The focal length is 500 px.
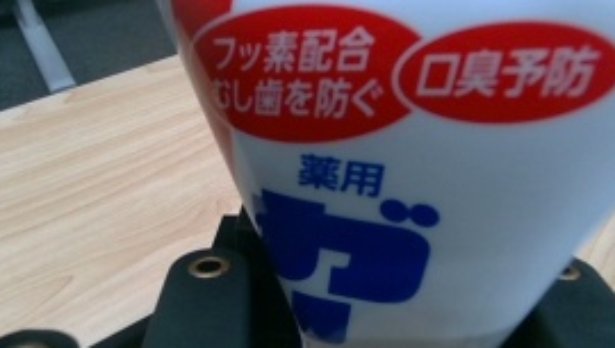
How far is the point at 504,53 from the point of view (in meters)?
0.042

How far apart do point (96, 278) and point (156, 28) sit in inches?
54.83

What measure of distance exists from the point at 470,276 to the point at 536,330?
0.64 inches

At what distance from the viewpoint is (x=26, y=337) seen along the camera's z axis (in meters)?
0.062

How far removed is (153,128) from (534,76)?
0.379 meters

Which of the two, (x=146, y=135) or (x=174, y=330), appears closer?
(x=174, y=330)

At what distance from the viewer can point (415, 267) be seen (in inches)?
2.43

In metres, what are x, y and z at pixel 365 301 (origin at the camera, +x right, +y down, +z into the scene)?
(0.008, 0.017, 0.068)

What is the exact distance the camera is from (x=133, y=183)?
35.5 cm

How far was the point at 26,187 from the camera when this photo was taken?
1.126 feet

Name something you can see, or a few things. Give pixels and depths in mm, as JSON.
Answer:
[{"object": "tube", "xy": [415, 171], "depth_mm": 52}]

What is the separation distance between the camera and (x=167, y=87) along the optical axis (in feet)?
1.399

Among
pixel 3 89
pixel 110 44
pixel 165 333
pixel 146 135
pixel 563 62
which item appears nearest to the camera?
pixel 563 62

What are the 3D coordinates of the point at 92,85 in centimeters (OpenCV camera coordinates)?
(-18.3, -7.6, 41.8)

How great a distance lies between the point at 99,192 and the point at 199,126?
94 millimetres

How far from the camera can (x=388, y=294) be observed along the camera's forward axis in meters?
0.066

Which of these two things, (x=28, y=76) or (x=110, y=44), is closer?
(x=28, y=76)

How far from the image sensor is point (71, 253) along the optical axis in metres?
0.313
